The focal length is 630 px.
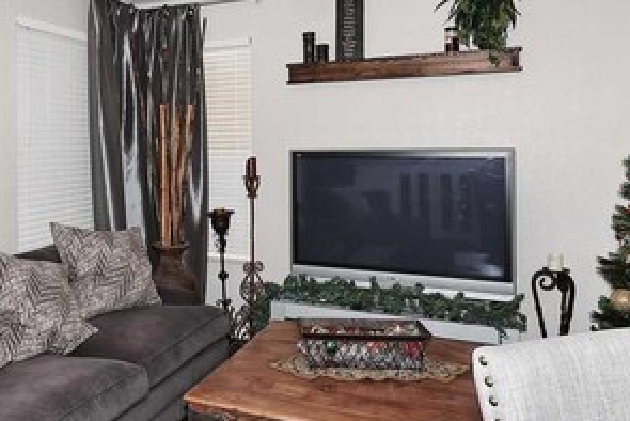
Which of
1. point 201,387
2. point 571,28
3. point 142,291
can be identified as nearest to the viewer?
point 201,387

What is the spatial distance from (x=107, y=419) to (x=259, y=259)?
95.1 inches

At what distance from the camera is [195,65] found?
15.1 ft

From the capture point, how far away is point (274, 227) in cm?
472

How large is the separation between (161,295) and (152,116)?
1.52m

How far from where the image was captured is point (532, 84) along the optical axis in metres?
4.25

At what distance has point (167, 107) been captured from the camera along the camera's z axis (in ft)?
15.0

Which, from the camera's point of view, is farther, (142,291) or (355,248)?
(355,248)

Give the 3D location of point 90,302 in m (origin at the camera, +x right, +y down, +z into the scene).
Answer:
(-1.19, 0.49, 3.22)

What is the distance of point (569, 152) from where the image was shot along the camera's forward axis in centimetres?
425

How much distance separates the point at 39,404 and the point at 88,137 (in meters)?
2.50

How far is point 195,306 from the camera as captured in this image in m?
3.62

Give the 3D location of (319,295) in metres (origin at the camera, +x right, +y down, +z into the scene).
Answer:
(-0.01, 0.54, 4.23)

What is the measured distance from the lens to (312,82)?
4.51 m

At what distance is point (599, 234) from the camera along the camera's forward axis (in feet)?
13.9

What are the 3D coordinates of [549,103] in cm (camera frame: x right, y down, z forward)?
(138, -67, 424)

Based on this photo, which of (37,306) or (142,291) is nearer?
(37,306)

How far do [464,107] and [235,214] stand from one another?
5.80 feet

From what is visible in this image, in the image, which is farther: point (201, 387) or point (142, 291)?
point (142, 291)

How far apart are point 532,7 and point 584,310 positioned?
1.87m

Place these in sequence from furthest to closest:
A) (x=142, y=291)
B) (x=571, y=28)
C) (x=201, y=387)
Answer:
(x=571, y=28)
(x=142, y=291)
(x=201, y=387)

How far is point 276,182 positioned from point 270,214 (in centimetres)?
24

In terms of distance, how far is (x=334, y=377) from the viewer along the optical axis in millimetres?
2668
